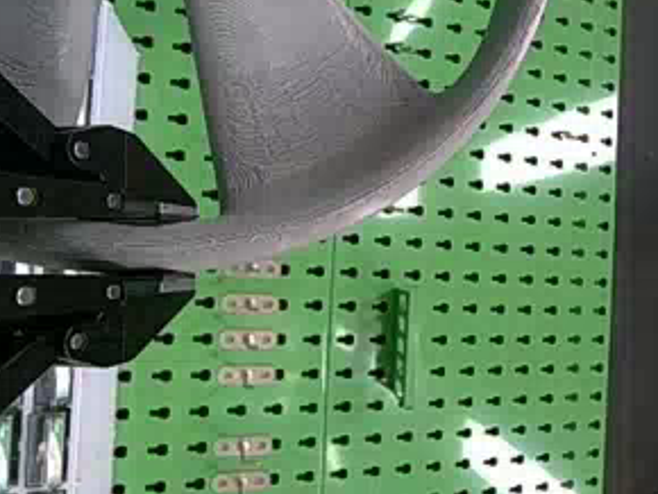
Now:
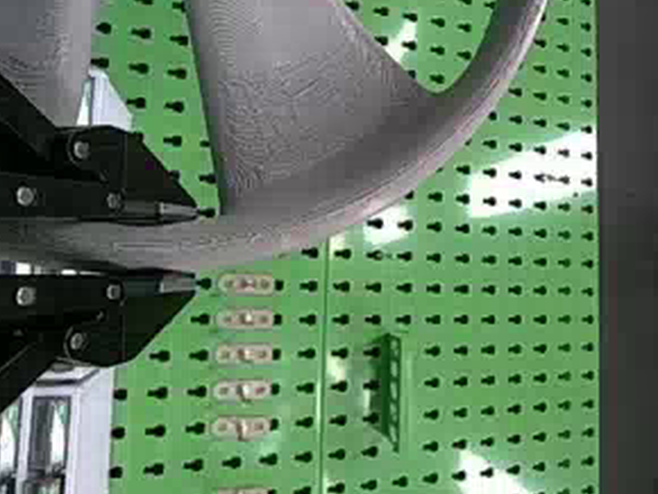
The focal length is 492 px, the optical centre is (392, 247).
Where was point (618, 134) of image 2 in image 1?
[640, 95]
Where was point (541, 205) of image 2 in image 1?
[558, 165]
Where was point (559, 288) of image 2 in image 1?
[572, 250]
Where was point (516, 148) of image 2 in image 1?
[534, 104]
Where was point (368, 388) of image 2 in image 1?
[375, 343]
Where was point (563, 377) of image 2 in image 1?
[573, 340]
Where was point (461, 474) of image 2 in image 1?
[466, 432]
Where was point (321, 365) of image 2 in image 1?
[328, 320]
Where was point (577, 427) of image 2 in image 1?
[585, 390]
